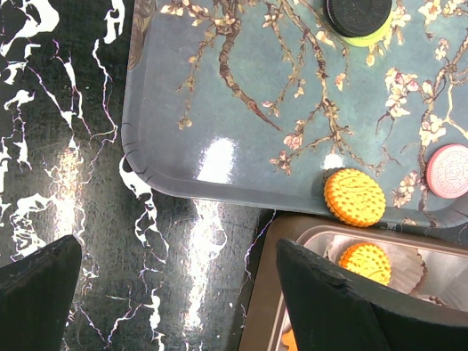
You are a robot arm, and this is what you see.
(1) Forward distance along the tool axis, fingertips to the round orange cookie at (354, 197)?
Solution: 3.5 inches
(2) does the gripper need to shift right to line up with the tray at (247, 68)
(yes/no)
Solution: Yes
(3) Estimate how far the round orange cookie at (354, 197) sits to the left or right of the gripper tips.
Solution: 5.1 inches to the right
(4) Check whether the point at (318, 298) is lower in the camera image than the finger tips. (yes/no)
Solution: Yes
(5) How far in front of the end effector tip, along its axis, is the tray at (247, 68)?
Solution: 6.3 inches
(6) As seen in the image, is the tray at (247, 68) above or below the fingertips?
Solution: Above
